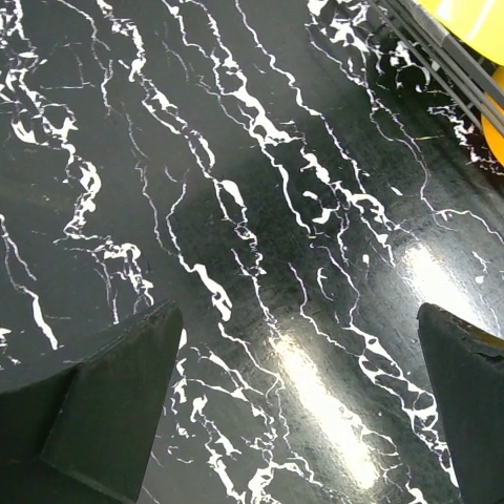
How far in front of the tool tip does the yellow bowl near (497, 26) sit along the tool axis, ignoring sideways offset?
=> roughly 17.1 cm
Relative to my gripper, is the yellow bowl near (497, 26) on the left or the right?
=> right
